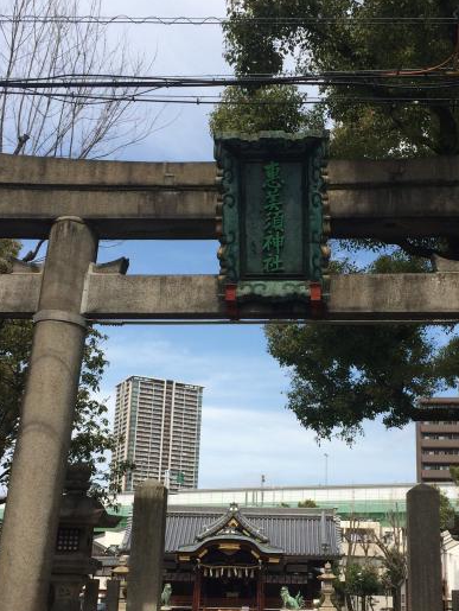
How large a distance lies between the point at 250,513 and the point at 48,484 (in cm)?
3362

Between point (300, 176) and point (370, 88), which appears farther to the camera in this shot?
point (370, 88)

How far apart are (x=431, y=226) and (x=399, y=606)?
3645cm

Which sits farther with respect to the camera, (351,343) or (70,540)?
(351,343)

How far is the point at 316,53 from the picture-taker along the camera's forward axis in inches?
466

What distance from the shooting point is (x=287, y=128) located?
12071 millimetres

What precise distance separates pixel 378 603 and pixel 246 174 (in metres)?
46.6

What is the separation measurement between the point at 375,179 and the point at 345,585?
3949 centimetres

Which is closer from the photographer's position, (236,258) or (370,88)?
(236,258)

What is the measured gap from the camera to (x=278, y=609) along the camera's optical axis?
3278cm

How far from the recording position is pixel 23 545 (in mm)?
6763

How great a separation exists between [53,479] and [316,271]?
11.7 ft

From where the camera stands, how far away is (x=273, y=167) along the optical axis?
7.88m

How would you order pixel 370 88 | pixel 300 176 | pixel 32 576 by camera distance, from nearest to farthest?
pixel 32 576 → pixel 300 176 → pixel 370 88

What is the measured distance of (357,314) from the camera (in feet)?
25.1

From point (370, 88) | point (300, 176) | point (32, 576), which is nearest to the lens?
point (32, 576)

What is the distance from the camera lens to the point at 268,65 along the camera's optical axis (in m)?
12.2

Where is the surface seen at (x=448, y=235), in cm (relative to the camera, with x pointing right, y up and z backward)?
(267, 85, -825)

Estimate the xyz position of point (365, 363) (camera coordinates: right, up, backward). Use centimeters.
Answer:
(236, -101, -1162)

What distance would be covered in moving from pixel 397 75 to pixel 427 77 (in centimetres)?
183

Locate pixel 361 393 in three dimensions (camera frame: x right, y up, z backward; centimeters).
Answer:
(234, -156, -1189)

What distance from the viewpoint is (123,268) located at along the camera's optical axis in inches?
321

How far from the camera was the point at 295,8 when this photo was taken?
11.6 metres
